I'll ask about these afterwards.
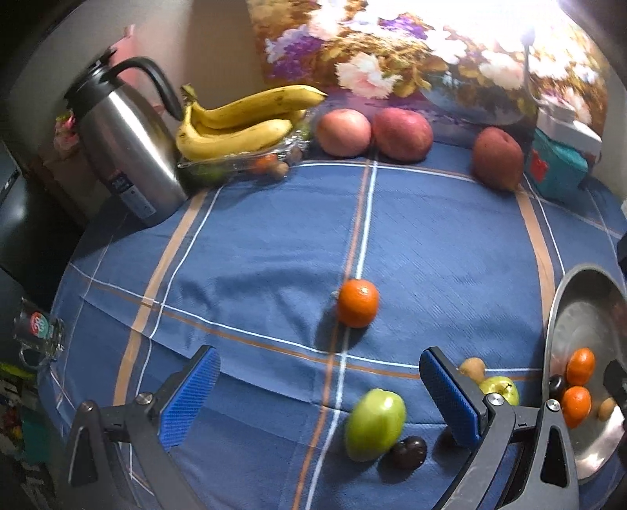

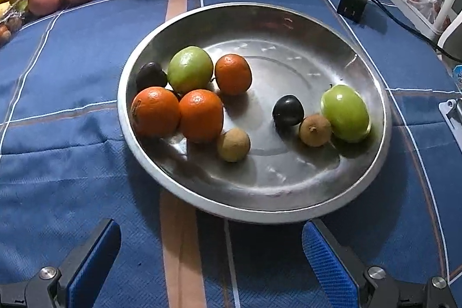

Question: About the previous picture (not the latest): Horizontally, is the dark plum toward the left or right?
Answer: right

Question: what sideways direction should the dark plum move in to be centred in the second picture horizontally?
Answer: right

